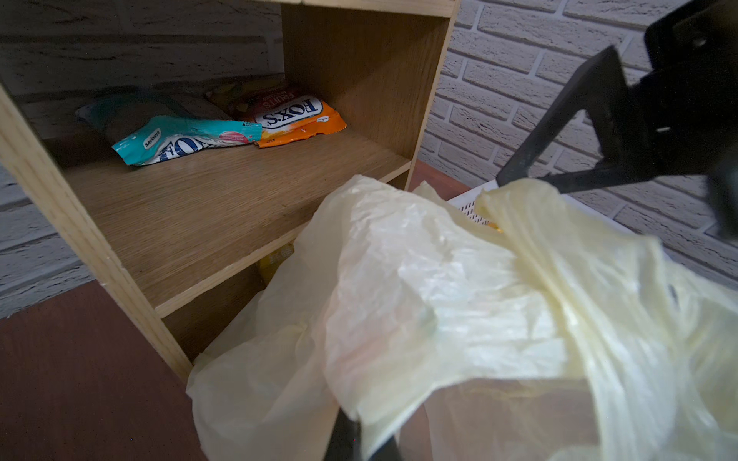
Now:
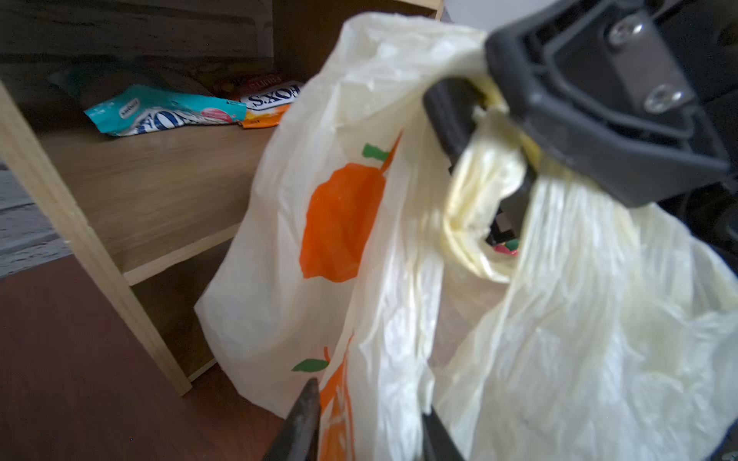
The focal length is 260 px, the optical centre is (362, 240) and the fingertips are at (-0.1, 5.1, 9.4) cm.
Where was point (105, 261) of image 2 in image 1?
[138, 298]
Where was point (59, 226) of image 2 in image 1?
[96, 271]
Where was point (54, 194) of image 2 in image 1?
[91, 242]
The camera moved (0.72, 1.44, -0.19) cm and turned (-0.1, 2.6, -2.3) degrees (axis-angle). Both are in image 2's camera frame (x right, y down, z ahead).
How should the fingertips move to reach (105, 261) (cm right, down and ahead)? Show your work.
Same point in image 1: (138, 298)
Lens distortion: small, but non-square pixels can throw off triangulation
Depth by eye: about 14.0 cm
Right of the camera = (x - centre x) * depth / focal length = (105 - 362) * 14.0 / 260 = -13.8 cm
Down from the camera = (y - centre y) * depth / focal length = (261 - 240) * 14.0 / 260 = 1.1 cm
Offset = (right, down, depth) - fingertips = (-13.8, 1.1, 14.0) - (-0.1, 5.1, 9.4) = (-13.7, -4.0, 4.6) cm
If I closed now, would that point be between the fingertips? no
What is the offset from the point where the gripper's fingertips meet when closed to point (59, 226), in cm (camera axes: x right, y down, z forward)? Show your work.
Same point in image 1: (96, 271)
Lens distortion: small, but non-square pixels can throw off triangulation
Depth by eye: about 11.9 cm
Right of the camera = (x - centre x) * depth / focal length = (59 - 362) * 11.9 / 260 = -13.9 cm
Down from the camera = (y - centre y) * depth / focal length = (226 - 240) * 11.9 / 260 = -0.6 cm
Offset = (right, down, depth) - fingertips = (-13.9, -0.6, 11.9) - (-0.1, 5.1, 9.4) = (-13.8, -5.7, 2.5) cm
If I closed now, would that point be between the fingertips? no
